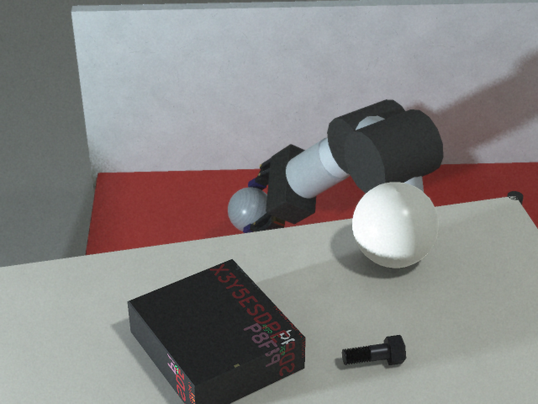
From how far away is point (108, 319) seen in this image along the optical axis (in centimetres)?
66.7

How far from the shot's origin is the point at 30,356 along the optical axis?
0.641 metres

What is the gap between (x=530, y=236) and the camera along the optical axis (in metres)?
0.732

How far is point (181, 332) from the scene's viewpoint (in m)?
0.618

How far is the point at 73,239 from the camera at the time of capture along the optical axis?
287.9 centimetres

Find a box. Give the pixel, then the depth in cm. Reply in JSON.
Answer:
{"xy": [216, 336], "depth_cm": 61.6}

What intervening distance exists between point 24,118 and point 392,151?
7.941 ft

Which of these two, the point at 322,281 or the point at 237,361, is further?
the point at 322,281

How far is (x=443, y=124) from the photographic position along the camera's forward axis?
1.807m

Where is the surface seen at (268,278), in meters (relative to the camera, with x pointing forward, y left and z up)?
(0.698, 0.000, -0.050)

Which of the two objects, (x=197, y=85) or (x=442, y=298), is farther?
(x=197, y=85)

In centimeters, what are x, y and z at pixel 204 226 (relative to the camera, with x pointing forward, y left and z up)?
(171.8, 10.5, -4.0)

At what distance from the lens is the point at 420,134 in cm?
114.8

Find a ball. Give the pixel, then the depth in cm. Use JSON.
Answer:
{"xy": [395, 225], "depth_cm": 66.9}

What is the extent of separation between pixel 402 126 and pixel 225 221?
2.067 ft

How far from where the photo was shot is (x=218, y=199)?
1.775 m

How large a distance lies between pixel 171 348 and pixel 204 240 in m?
0.134

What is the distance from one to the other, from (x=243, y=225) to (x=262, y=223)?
45 mm

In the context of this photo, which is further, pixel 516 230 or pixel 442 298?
pixel 516 230
